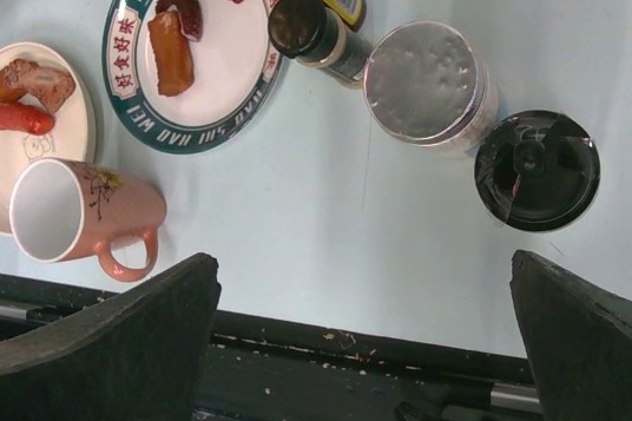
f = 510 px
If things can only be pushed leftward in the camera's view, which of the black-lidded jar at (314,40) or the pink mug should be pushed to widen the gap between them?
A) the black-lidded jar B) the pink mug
B)
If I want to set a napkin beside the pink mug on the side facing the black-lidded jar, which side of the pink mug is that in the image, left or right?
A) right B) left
A)
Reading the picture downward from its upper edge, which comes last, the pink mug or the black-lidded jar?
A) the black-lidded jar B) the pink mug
B)
